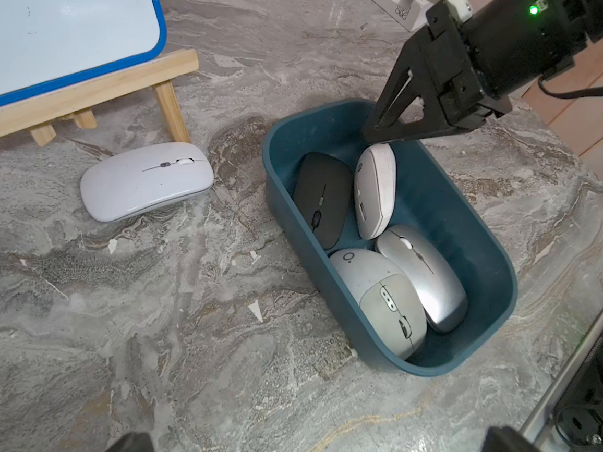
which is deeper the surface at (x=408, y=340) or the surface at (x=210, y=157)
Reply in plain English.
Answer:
The farther one is the surface at (x=210, y=157).
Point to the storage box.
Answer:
(x=471, y=232)
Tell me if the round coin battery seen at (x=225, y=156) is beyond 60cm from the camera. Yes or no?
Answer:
I can't tell, because I don't see any round coin battery.
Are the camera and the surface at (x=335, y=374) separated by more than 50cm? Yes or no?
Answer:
No
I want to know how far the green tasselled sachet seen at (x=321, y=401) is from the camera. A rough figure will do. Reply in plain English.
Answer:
I can't spot any green tasselled sachet.
